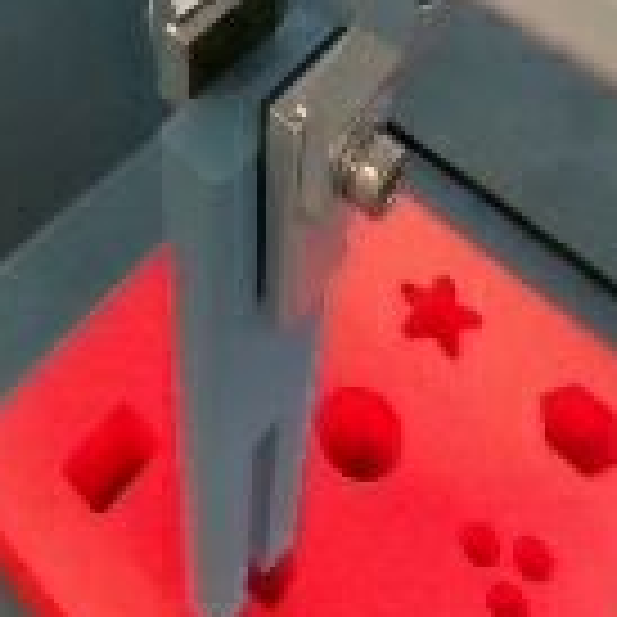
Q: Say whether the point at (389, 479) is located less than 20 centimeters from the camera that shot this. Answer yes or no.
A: no
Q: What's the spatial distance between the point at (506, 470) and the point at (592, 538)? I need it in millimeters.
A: about 36 millimeters
